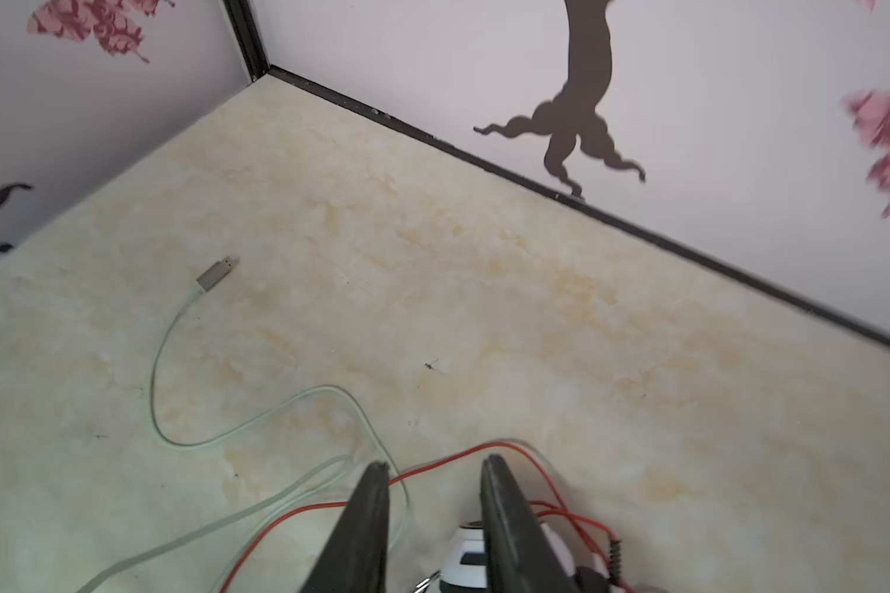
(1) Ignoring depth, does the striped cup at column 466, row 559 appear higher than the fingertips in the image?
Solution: No
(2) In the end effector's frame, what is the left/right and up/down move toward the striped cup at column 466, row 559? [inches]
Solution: 1 in to the right, then 8 in down
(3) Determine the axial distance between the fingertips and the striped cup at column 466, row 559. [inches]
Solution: Roughly 4 in
